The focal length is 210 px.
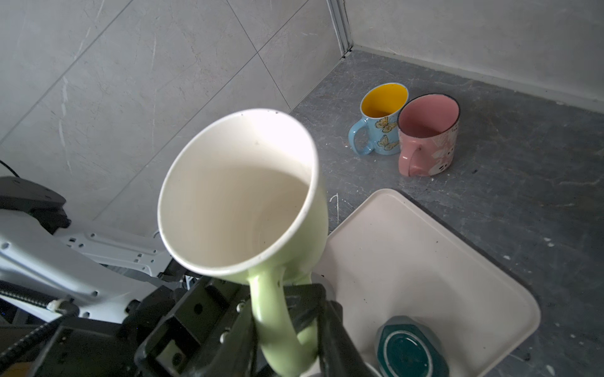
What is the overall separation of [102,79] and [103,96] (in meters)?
0.04

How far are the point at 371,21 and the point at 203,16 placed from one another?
1.538 feet

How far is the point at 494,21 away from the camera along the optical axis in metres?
0.39

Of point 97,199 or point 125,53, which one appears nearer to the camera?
point 125,53

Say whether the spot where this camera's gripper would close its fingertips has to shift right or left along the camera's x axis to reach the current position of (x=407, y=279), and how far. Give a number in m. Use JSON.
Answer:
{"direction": "right", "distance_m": 0.196}

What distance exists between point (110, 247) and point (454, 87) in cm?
73.7

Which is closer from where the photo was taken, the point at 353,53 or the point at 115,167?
the point at 115,167

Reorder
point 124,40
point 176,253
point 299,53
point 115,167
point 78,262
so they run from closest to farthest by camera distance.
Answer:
point 176,253, point 78,262, point 124,40, point 115,167, point 299,53

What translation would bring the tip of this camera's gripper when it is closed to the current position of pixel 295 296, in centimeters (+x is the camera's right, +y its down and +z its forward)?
(0.2, 0.8, 2.9)

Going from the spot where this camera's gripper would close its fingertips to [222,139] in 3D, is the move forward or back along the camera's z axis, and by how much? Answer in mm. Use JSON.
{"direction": "forward", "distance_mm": 29}

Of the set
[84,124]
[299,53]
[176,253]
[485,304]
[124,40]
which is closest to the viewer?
[176,253]

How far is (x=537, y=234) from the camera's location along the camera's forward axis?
30.7 centimetres

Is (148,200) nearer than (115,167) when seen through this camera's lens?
No

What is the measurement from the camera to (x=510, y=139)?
374mm

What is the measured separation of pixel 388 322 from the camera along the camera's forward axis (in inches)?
10.44

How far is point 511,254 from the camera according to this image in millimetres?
311

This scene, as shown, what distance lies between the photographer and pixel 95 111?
1.750ft

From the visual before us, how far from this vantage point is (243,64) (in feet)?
2.10

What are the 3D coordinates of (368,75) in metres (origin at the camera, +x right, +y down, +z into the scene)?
(0.229, -0.311, 0.620)

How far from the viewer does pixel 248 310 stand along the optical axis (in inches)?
3.36

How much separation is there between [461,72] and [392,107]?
0.683ft

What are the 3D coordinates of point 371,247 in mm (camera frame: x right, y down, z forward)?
(154, 105, 404)

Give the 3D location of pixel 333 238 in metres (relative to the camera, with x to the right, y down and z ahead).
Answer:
(0.090, 0.099, 0.447)

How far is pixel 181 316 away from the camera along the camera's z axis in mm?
137

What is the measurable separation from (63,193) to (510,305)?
0.99 m

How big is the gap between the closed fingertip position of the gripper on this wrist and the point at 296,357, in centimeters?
1.9

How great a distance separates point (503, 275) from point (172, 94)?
78.4 centimetres
